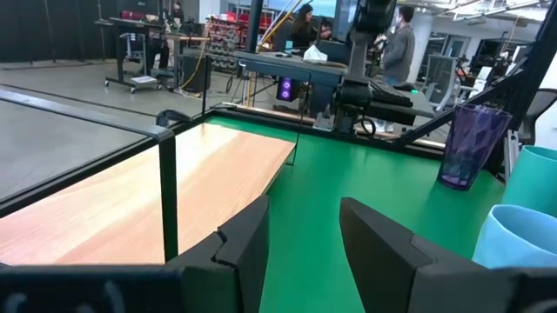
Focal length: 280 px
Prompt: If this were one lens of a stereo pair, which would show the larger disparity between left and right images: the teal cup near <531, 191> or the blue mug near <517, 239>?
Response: the blue mug

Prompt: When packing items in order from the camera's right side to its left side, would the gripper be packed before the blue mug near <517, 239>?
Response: no

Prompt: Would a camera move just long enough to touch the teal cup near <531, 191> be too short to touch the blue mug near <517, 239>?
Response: no

